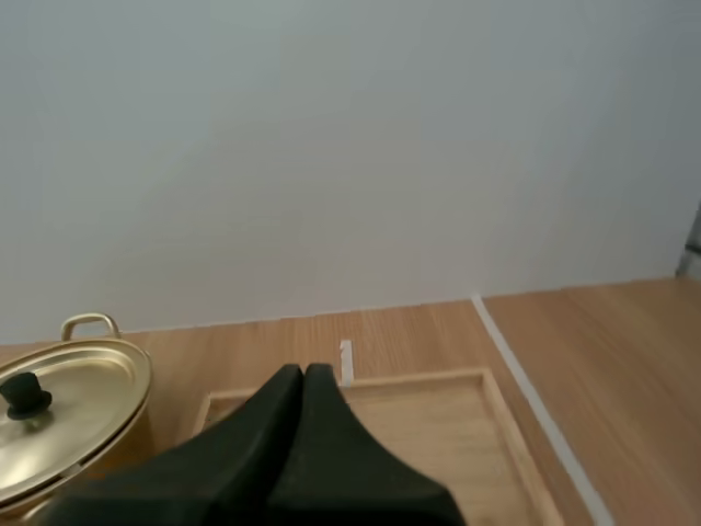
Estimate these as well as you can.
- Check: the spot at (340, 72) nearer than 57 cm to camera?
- Yes
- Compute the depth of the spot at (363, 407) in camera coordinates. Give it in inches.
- Roughly 15 in
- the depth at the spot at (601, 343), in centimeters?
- Roughly 43 cm
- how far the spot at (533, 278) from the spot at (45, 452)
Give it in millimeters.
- Roughly 502 mm
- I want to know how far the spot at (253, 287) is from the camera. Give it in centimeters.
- Roughly 51 cm
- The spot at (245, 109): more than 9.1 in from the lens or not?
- Yes
